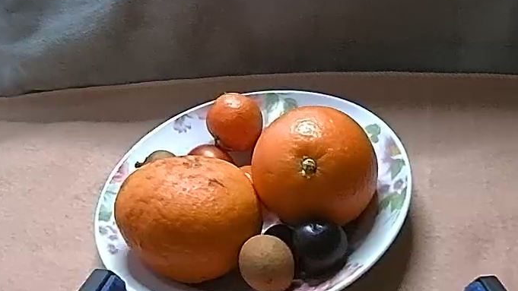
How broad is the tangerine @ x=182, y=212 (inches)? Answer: 2.6 inches
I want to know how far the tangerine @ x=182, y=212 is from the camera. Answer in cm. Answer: 20.2 centimeters
